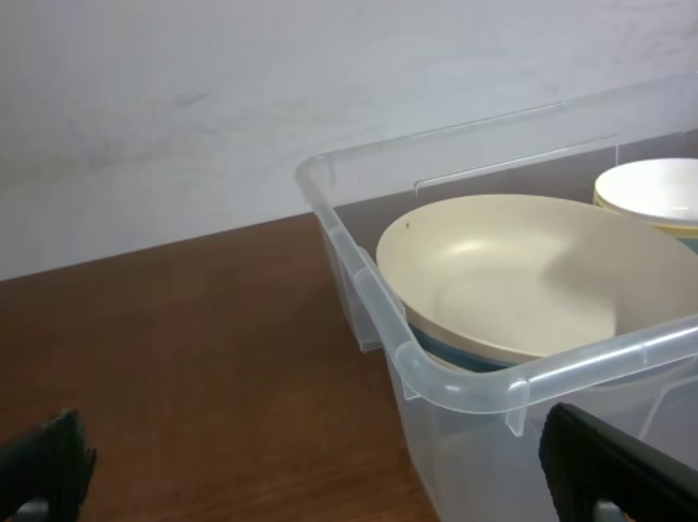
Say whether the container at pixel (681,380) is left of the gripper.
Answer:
No
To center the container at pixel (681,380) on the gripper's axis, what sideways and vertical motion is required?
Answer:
Right 14 cm, down 4 cm
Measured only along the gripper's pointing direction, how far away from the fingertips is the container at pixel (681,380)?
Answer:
7 cm
